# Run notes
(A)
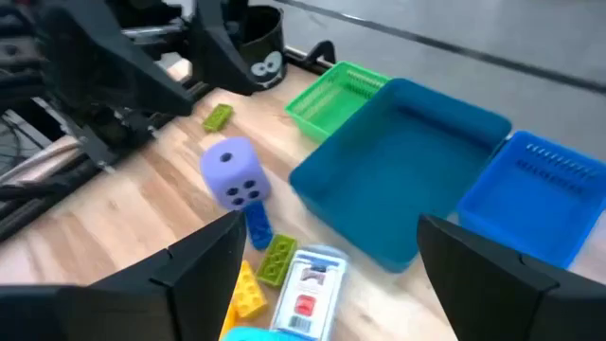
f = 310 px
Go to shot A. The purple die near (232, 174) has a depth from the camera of 412 millimetres.
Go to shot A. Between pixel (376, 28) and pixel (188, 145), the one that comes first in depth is pixel (188, 145).
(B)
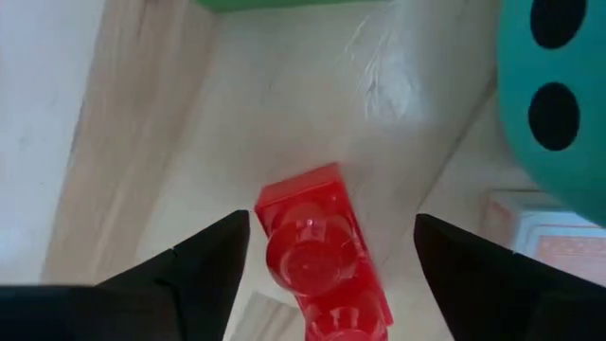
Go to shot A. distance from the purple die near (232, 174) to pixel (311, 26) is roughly 2347 millimetres
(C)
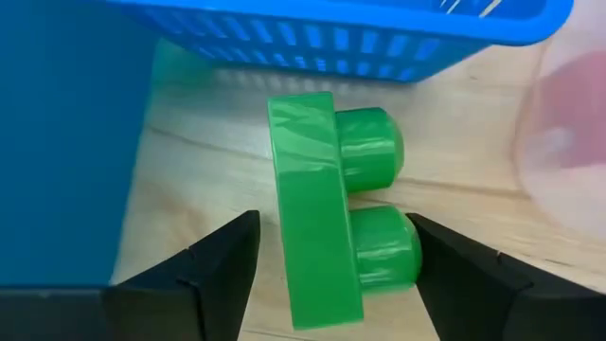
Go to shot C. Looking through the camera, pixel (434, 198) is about 101 millimetres away.
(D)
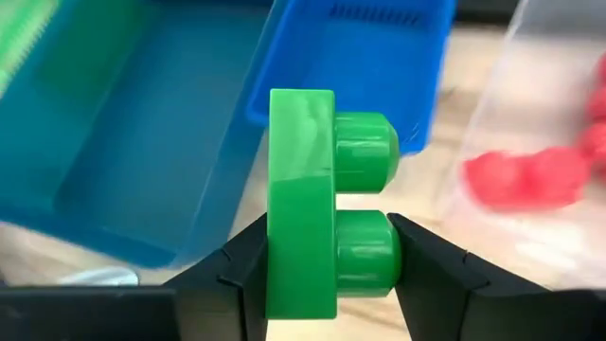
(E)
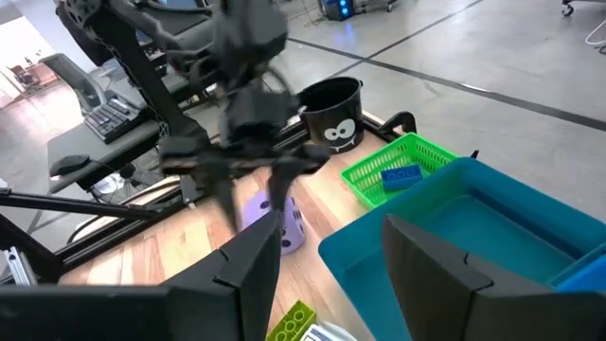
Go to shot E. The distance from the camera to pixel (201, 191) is 688 millimetres.
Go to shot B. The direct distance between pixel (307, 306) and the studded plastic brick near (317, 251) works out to 29 millimetres.
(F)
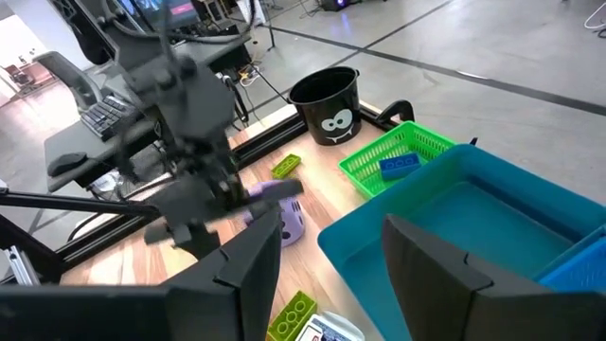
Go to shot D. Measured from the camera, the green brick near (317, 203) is 85 millimetres away.
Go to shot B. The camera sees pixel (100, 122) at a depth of 117 millimetres.
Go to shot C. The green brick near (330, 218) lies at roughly 81 millimetres from the camera.
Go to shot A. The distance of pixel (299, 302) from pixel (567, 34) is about 2399 millimetres.
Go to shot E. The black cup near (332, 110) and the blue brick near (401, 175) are 185 millimetres apart.
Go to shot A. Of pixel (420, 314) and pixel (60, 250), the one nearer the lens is pixel (420, 314).
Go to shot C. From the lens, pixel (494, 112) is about 101 millimetres away.
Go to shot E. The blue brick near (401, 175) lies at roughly 495 millimetres from the camera.
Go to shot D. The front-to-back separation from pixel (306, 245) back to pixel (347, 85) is 170 millimetres.
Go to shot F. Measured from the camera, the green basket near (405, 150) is 537 millimetres away.
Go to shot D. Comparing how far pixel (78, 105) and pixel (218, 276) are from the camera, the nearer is pixel (218, 276).
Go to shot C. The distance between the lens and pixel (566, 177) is 97 millimetres.
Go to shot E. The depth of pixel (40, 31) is 4075 millimetres.
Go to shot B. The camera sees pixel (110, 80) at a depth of 112 millimetres.
